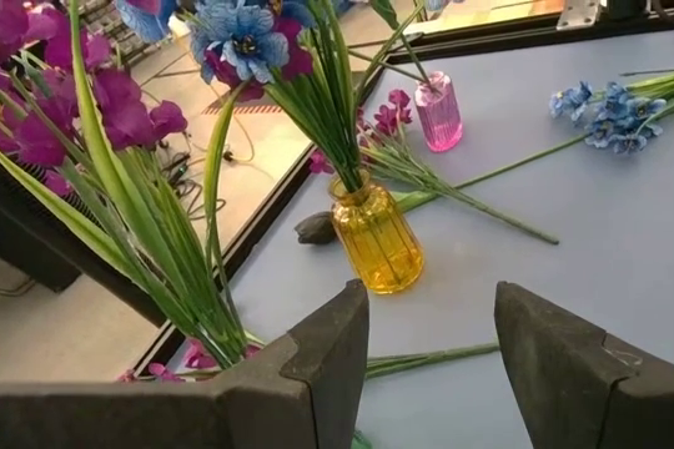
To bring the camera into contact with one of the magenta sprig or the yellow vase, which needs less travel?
the yellow vase
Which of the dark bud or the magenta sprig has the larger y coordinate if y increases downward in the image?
the dark bud
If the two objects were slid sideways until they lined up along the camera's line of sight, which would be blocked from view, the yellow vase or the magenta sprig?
the magenta sprig
